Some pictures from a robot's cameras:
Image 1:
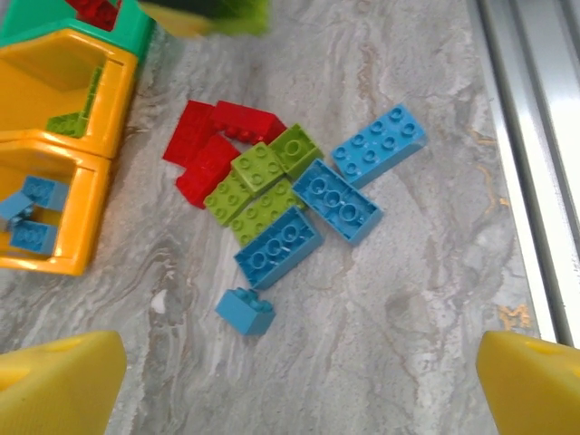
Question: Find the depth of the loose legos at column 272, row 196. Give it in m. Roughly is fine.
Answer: 0.29 m

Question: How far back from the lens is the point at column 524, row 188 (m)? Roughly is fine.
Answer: 0.23 m

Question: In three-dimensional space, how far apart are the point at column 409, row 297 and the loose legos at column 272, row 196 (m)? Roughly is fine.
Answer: 0.13 m

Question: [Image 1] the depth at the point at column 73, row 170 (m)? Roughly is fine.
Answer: 0.38 m

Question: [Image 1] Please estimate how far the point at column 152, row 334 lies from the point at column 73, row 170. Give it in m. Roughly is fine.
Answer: 0.20 m

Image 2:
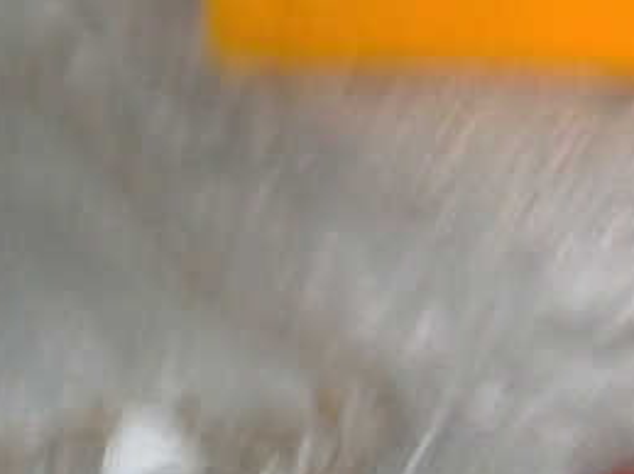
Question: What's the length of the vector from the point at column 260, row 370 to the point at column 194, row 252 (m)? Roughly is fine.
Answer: 0.03 m

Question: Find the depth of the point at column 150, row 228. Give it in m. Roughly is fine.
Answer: 0.22 m

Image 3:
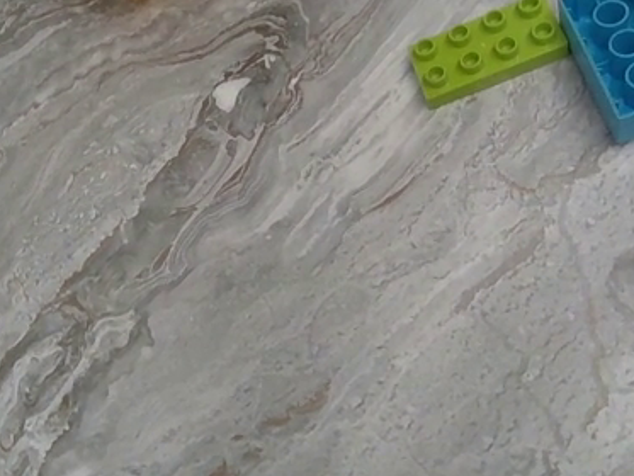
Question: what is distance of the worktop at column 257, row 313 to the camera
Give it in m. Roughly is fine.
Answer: 0.30 m

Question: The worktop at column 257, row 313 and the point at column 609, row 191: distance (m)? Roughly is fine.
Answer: 0.15 m

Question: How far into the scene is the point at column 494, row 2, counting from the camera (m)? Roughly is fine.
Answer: 0.31 m

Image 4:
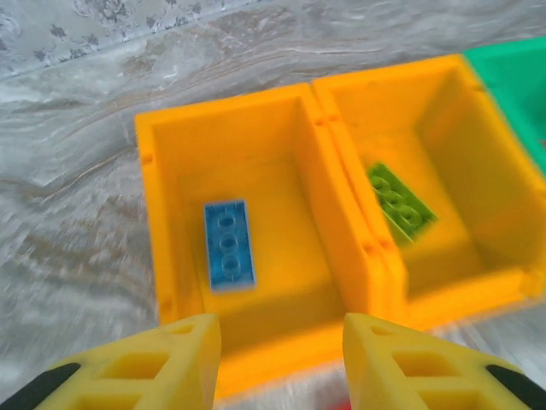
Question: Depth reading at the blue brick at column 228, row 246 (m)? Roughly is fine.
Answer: 0.24 m

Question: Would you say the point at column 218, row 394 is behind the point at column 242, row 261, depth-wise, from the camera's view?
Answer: No

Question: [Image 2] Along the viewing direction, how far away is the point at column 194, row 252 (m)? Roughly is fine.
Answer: 0.22 m

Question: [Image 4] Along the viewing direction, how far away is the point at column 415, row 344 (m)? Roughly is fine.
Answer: 0.07 m

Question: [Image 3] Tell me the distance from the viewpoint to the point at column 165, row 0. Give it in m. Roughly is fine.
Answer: 0.40 m

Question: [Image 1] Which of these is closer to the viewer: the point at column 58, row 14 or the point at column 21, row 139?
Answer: The point at column 21, row 139

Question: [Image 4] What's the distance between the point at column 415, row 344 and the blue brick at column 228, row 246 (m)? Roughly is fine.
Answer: 0.18 m

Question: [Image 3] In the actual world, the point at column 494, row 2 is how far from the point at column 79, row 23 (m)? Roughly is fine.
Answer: 0.26 m

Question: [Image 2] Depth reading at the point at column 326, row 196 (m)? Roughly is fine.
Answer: 0.23 m

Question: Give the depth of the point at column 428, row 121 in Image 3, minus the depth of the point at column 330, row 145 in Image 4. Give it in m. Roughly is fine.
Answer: 0.09 m

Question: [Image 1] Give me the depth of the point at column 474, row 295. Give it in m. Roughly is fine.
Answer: 0.23 m

